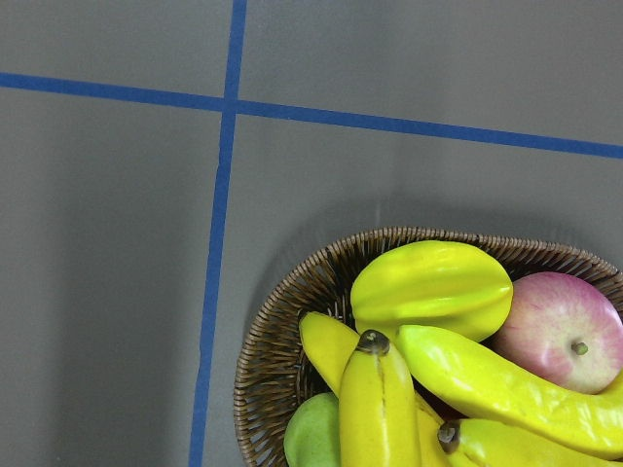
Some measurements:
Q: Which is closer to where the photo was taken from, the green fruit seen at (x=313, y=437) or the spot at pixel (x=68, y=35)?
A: the green fruit seen at (x=313, y=437)
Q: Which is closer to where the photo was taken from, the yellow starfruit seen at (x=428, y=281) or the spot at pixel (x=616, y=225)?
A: the yellow starfruit seen at (x=428, y=281)
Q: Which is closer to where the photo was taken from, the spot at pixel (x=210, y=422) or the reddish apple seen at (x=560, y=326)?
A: the reddish apple seen at (x=560, y=326)
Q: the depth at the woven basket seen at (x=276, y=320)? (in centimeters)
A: 31.0 centimeters
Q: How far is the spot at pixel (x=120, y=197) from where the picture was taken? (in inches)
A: 12.8 inches
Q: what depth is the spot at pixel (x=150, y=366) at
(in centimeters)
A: 33.0 centimeters
